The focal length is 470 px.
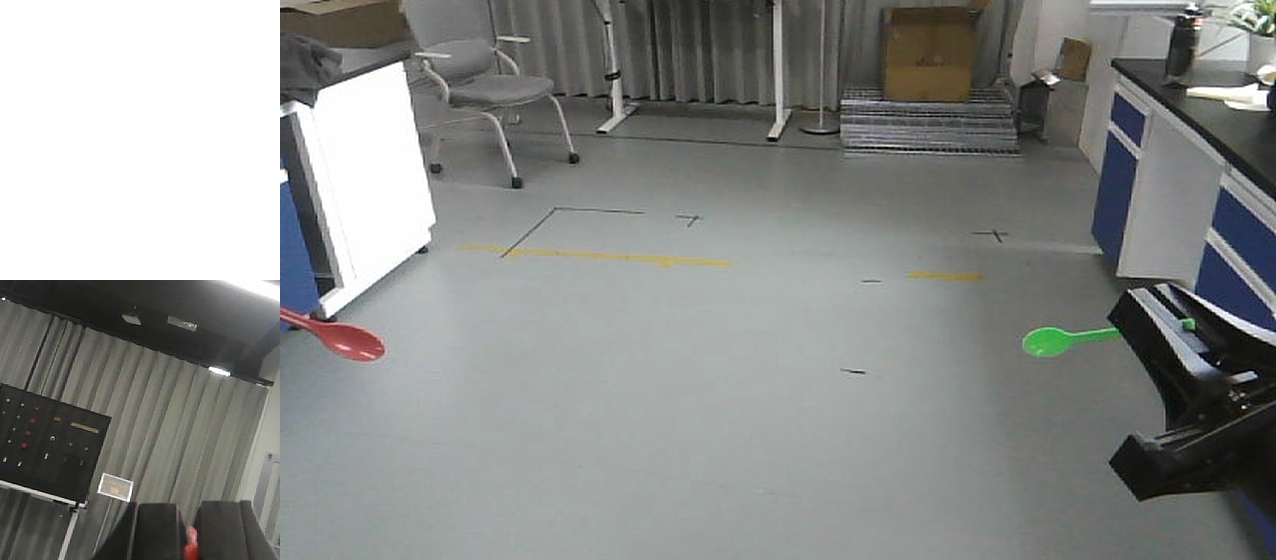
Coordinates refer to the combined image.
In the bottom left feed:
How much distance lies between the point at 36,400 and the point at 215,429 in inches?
68.20

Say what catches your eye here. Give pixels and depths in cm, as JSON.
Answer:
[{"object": "red spoon", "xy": [191, 552], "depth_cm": 9.5}]

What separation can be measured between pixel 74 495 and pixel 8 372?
4.808 ft

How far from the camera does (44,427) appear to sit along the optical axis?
3.90 metres

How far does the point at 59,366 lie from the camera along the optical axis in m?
4.61

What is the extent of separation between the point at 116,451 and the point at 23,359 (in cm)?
123.1

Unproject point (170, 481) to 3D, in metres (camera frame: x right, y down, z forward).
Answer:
(0.294, 0.591, 4.555)

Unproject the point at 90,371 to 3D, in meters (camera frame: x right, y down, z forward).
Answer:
(-0.475, -0.471, 4.615)

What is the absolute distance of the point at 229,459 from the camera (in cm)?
457.2

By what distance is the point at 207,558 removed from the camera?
0.300 feet

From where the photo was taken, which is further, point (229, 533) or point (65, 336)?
point (65, 336)

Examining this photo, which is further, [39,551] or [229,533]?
[39,551]

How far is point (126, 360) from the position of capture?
182.47 inches

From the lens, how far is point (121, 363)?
4632mm

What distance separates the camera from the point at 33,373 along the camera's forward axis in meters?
4.59

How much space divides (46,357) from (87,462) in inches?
50.35

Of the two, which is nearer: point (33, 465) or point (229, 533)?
point (229, 533)

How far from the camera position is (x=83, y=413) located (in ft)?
12.88
